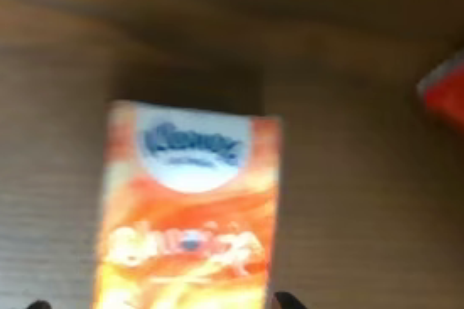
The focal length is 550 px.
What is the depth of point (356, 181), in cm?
20.1
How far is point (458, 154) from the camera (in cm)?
20.6
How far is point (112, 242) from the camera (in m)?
0.149
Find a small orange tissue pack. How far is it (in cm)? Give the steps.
Position in the image: (193, 161)
Opposite edges: (102, 224), (271, 241)
Apparent span = √((271 − 102)² + (241 − 224)²) = 170 px
True span ≈ 4.7 cm
Depth = focal length × true span ÷ apparent span = 550 × 4.7 ÷ 170 = 15.2 cm
